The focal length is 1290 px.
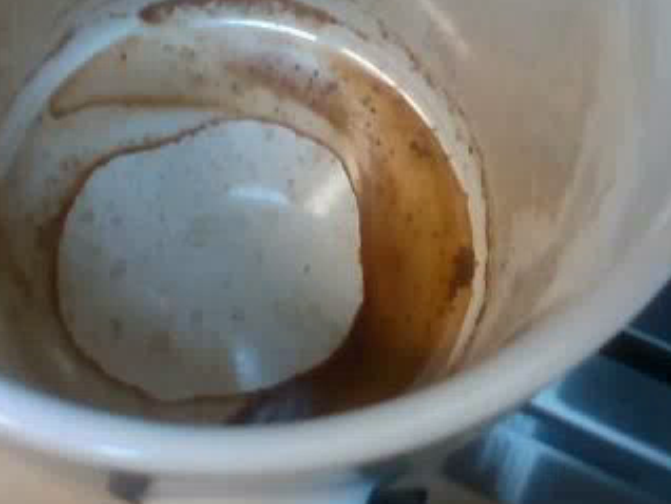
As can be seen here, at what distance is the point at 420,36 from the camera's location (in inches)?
5.93

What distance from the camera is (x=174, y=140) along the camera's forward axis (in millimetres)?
161

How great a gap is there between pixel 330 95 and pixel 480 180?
22 mm

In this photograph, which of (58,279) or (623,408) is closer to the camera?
(58,279)

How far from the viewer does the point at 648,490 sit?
0.19 m

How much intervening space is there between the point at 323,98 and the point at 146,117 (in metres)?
0.02

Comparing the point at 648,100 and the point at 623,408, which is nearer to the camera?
the point at 648,100

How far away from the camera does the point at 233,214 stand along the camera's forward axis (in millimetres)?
161

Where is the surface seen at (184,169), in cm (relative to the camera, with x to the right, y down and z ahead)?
(-1.9, -1.0, 16.1)

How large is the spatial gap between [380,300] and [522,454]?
4.7 cm

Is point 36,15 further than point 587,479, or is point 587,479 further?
point 587,479

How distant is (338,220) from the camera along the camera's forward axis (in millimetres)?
161

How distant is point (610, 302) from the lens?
9.0 centimetres

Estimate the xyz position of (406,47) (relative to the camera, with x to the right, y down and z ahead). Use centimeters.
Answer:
(0.8, -2.4, 15.3)

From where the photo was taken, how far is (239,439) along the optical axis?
0.274 ft

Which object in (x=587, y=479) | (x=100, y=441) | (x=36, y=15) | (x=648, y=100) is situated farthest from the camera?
(x=587, y=479)

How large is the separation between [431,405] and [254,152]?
0.08m

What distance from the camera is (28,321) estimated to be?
15.2 cm

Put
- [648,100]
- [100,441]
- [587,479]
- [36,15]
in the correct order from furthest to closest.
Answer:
[587,479] > [36,15] > [648,100] > [100,441]

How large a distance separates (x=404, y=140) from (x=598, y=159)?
39mm

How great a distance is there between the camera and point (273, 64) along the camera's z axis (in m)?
0.16

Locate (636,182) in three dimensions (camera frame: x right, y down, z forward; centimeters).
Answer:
(2.4, -0.6, 10.8)

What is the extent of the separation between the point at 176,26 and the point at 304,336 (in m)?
0.04
